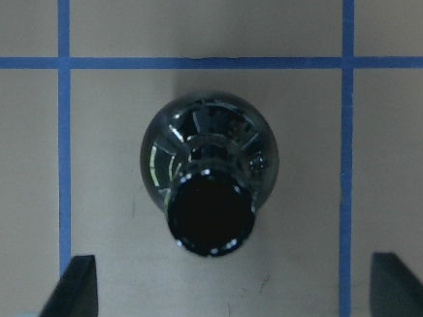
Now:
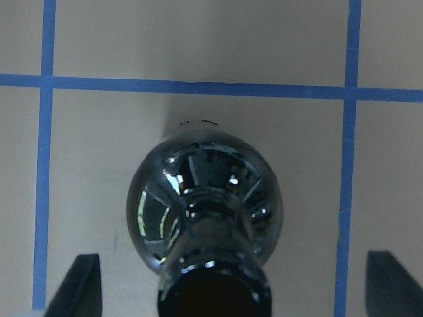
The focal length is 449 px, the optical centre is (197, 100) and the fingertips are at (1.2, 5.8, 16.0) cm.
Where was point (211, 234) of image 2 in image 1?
[208, 158]
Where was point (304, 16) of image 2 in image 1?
out of view
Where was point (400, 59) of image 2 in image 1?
[393, 28]
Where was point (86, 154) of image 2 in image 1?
[104, 128]
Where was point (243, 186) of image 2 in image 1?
[242, 137]
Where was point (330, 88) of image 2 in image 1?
[328, 58]
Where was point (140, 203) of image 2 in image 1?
[151, 156]
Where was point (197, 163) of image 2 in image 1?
[200, 117]
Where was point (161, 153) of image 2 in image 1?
[168, 111]
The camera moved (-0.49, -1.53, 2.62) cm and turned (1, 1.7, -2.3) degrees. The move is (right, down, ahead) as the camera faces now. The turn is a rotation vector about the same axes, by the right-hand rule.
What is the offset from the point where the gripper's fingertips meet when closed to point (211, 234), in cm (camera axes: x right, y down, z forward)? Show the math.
In image 1: (208, 158)
Lens distortion: small
With the camera's turn undone = (208, 158) rotated by (-1, -1.7, 2.3) degrees = (192, 166)
Shift in y = 166 - 234 = -68 px
Pixels from centre = 166 - 100 = 66 px
Depth = (focal length × move down - pixels from centre × move ahead) / shift = (449 × (-1.53) - 66 × 2.62) / (-68) = (-686.97 - 172.92) / (-68) = -859.89 / (-68) = 12.6 cm
Right of the camera = (x - centre x) × depth / focal length = (211 - 197) × 12.6 / 449 = 0.4 cm
Down from the camera = (y - centre y) × depth / focal length = (234 - 100) × 12.6 / 449 = 3.8 cm
From the fingertips = (right, down, depth) - fingertips = (0.4, 3.8, 12.6) - (1.2, 5.8, 16.0) = (-0.8, -2.0, -3.4) cm
Between the fingers? no
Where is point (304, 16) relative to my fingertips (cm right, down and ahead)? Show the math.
In image 1: out of view, so can't triangulate
Estimated depth ≈ 35.5 cm
Right of the camera = (x - centre x) × depth / focal length = (304 - 197) × 35.5 / 449 = 8.5 cm
Down from the camera = (y - centre y) × depth / focal length = (16 - 100) × 35.5 / 449 = -6.6 cm
From the fingertips = (right, down, depth) - fingertips = (8.5, -6.6, 35.5) - (1.2, 5.8, 16.0) = (7.3, -12.4, 19.5) cm
Between the fingers? no
